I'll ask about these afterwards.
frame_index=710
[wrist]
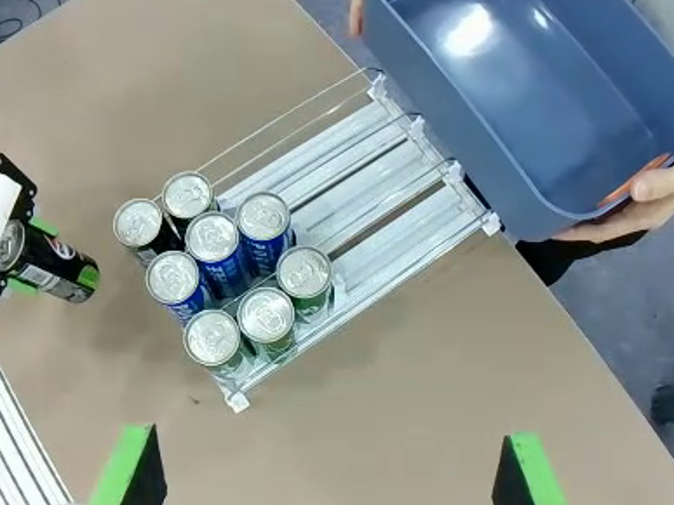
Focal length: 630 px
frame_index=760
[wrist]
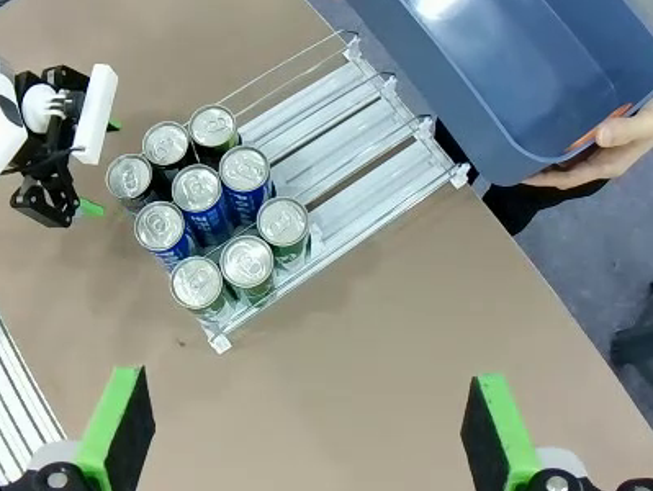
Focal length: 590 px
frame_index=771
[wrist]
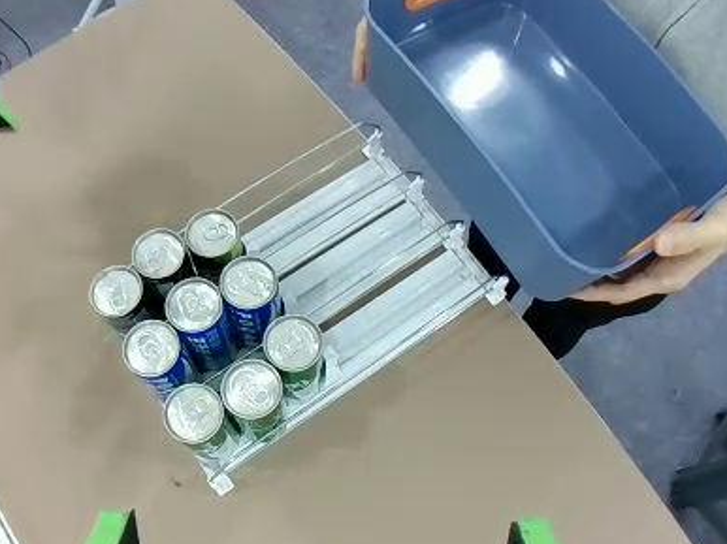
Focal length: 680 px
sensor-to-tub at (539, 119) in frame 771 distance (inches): 23
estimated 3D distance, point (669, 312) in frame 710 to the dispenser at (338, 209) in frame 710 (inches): 54
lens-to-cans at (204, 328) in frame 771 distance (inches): 22
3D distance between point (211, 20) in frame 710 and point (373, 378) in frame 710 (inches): 21
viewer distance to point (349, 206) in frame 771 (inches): 31
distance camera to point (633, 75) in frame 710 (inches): 21
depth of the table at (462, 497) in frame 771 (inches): 26
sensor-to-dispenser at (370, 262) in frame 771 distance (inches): 30
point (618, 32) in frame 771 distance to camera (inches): 21
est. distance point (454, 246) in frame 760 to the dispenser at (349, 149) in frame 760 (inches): 7
